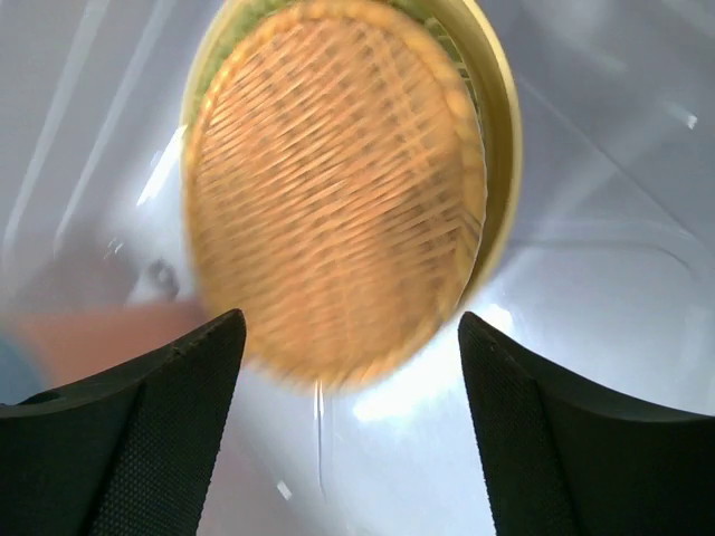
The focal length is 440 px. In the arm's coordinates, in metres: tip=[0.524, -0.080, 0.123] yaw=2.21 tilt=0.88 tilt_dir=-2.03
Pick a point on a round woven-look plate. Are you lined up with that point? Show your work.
Round woven-look plate: pixel (336, 187)
Spot straight below the gripper: (413, 295)
Error right in the picture ≈ -0.045 m
Error up in the picture ≈ 0.050 m
Picture right, in the arm's axes = (cos(yaw), sin(yaw)) = (cos(2.21), sin(2.21)) = (-0.597, 0.803)
Picture up, in the arm's axes = (-sin(yaw), cos(yaw)) = (-0.803, -0.597)
Move = error right × picture right + error up × picture up = -0.045 × (-0.597, 0.803) + 0.050 × (-0.803, -0.597) = (-0.013, -0.066) m
New position = tip + move = (0.524, -0.080) + (-0.013, -0.066) = (0.511, -0.146) m
Distance to move = √((-0.013)² + (-0.066)²) = 0.067 m
Lined up (within 0.02 m)? 0.067 ≥ 0.02, so no
